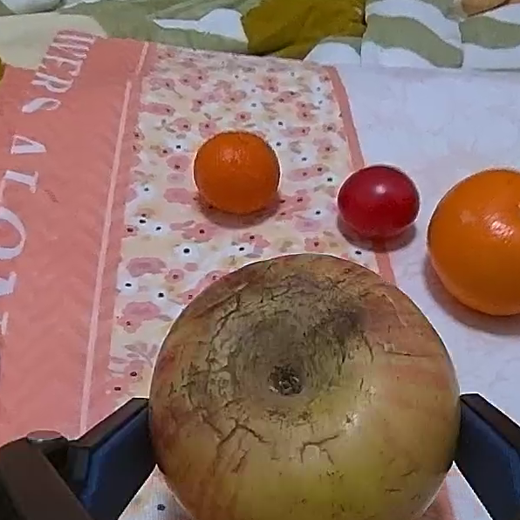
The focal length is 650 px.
Operator: If a laser dot intended for the small orange fruit at pixel <236, 167> fell on the large orange at pixel <497, 233>, would the dot be off to the right or left of where it should be?
Robot: right
Operator: Is the pixel column number of the large orange at pixel <497, 233> higher than that of the image's centre column?
Robot: yes
